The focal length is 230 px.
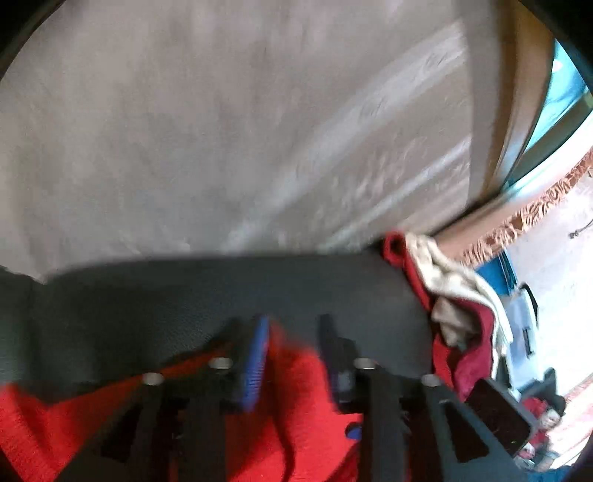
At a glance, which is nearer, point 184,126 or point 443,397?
point 443,397

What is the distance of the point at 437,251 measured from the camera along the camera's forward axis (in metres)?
0.54

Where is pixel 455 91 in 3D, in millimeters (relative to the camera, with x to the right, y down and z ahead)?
(128, -127, 108)

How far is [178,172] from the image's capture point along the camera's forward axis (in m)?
0.11

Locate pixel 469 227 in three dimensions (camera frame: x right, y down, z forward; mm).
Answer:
(620, -88, 615)

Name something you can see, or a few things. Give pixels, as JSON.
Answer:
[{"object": "sweater", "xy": [297, 408]}, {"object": "patterned grey wall", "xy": [259, 130]}]

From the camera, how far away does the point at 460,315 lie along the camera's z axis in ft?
1.39

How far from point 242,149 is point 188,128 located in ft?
0.11

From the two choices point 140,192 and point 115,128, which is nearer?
point 115,128

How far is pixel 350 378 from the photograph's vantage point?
0.07 m

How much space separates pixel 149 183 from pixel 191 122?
1.70 inches

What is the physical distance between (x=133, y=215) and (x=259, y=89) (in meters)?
0.10

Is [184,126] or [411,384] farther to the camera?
[184,126]

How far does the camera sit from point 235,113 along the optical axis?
0.296 ft

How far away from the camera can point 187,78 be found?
0.205ft

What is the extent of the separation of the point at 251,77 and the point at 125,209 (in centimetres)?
10.3

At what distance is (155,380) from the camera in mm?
61

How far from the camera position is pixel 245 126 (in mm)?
100
